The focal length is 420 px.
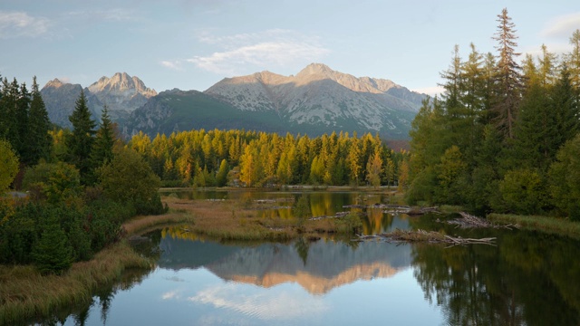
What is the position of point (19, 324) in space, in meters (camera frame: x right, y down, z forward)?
(-12.18, 7.29, 19.03)

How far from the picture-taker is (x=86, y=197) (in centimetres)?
4741

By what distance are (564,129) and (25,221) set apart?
175 feet

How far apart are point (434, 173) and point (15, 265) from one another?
59449 mm

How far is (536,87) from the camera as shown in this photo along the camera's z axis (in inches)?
2056

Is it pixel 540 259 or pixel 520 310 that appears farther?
pixel 540 259

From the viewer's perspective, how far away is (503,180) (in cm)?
5291

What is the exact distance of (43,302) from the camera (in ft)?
67.6

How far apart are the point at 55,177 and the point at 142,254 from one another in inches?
475

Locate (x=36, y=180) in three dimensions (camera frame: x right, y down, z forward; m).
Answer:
(-30.59, 2.13, 51.03)

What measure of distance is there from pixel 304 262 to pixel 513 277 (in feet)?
47.5

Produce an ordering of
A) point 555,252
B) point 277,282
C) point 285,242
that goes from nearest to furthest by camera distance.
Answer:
point 277,282, point 555,252, point 285,242

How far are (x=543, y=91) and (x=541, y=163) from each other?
948cm

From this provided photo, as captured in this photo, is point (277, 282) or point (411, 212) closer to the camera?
point (277, 282)

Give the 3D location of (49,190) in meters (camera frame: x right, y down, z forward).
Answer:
(-22.17, 2.55, 38.94)

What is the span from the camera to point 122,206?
48.6m

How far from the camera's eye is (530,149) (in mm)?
50156

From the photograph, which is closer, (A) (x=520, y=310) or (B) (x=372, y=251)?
(A) (x=520, y=310)

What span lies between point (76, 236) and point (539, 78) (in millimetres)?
62450

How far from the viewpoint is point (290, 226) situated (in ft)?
151

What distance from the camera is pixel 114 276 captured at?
88.8 feet

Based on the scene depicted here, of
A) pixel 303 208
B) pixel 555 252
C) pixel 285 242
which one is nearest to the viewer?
pixel 555 252

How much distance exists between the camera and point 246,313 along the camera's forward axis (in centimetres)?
2173
